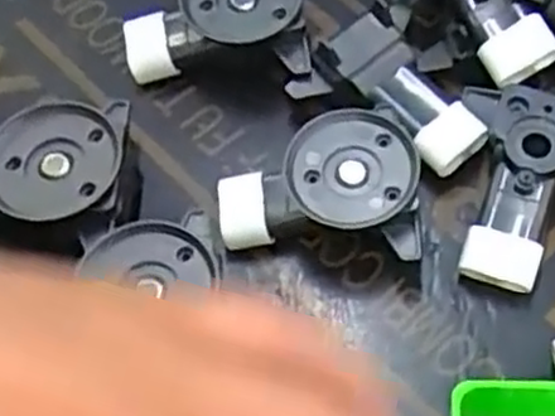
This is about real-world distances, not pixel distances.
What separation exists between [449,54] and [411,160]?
58mm

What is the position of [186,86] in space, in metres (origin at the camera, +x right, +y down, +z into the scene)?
(-0.032, -0.044, 0.328)

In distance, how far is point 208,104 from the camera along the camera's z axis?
12.86 inches

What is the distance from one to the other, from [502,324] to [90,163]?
0.14m

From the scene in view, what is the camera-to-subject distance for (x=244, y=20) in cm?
31.3

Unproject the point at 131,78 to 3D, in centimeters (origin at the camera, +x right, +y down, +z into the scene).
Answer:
(-5.1, -4.7, 33.1)

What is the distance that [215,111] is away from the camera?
326 millimetres

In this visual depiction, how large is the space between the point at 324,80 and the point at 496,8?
6.5 centimetres

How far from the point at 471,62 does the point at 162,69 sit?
0.364 ft

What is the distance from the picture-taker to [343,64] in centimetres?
30.3

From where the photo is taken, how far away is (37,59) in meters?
0.34

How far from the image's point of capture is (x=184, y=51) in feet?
1.05

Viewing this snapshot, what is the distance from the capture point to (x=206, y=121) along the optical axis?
0.32 metres

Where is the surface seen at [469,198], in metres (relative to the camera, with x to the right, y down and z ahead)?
(0.068, -0.003, 0.302)

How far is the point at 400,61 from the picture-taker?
0.31 meters

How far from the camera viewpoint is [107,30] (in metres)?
0.34
